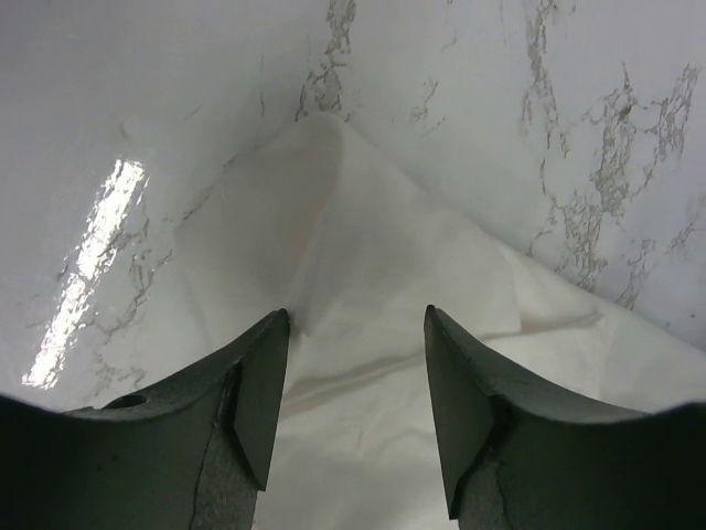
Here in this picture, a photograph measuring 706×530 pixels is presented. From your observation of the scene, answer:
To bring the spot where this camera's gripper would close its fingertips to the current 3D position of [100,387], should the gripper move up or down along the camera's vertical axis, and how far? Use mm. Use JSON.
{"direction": "down", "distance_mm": 28}

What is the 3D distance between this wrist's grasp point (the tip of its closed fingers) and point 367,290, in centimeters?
3.2

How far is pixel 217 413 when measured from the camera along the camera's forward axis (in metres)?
0.076

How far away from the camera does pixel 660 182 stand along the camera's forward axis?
0.792ft

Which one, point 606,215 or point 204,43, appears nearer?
point 204,43

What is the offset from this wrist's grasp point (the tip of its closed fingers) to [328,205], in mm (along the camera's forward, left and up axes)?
(24, 11, 43)

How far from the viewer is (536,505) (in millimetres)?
61

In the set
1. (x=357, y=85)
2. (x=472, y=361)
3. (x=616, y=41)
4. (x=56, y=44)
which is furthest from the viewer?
(x=616, y=41)

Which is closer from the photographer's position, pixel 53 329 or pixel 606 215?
pixel 53 329

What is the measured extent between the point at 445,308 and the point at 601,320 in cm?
8.7

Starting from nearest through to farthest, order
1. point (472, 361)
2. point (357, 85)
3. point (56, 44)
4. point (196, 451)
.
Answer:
point (196, 451), point (472, 361), point (56, 44), point (357, 85)

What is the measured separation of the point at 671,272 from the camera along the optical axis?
0.853 ft

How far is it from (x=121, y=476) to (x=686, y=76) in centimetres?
30.2

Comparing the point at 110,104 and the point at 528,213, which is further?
the point at 528,213

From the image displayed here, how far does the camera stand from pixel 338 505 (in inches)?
7.48

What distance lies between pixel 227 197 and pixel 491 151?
120 millimetres

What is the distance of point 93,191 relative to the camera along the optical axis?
15.0 centimetres

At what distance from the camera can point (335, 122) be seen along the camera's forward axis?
173mm

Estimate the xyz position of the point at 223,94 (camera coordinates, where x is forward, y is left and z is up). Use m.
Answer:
(0.158, 0.050, 0.063)

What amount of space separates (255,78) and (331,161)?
0.136 ft

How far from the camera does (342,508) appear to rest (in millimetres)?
190

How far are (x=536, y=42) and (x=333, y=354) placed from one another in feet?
0.551

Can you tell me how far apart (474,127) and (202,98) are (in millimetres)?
116

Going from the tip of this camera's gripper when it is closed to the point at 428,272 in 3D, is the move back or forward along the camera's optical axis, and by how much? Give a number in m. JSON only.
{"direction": "forward", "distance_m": 0.038}

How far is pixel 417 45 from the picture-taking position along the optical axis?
17.8 centimetres

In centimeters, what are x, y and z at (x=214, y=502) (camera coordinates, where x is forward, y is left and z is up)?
(7.6, 2.6, -4.2)

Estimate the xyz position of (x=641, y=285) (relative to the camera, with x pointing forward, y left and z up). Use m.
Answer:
(0.253, -0.167, -0.011)
